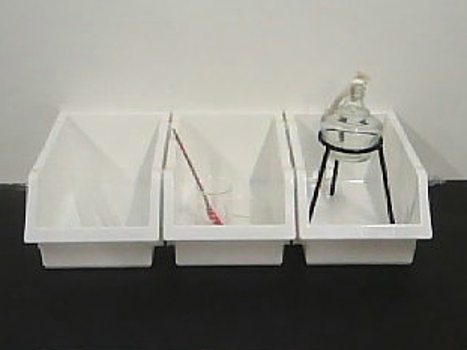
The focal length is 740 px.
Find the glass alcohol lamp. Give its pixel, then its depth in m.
(350, 131), 0.936 m
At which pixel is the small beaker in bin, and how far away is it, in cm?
(200, 214), 98.3 cm
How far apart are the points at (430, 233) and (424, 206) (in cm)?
3.2
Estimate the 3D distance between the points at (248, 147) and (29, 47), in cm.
32.9
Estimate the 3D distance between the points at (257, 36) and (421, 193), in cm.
30.3
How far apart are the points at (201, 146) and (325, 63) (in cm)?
20.8
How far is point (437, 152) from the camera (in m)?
1.07
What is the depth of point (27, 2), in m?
0.97
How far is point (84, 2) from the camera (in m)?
0.97
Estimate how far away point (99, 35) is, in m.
0.98
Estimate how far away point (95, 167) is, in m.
1.05
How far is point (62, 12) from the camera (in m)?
0.97
